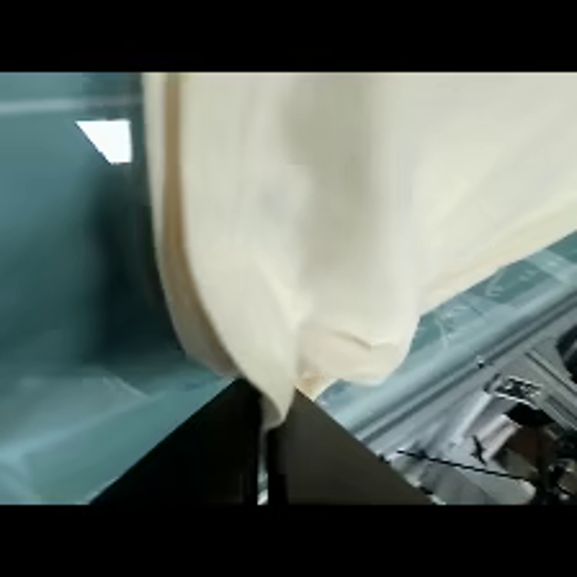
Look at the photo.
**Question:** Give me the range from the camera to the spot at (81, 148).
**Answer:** 9.8 centimetres.

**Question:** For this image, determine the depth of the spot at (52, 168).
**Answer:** 9.7 centimetres.

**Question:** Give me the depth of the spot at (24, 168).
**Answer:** 9.4 centimetres.

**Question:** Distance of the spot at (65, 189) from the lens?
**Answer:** 10.1 centimetres.

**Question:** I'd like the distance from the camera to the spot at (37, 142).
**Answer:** 9.3 centimetres.

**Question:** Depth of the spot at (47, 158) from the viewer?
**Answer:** 9.6 centimetres.

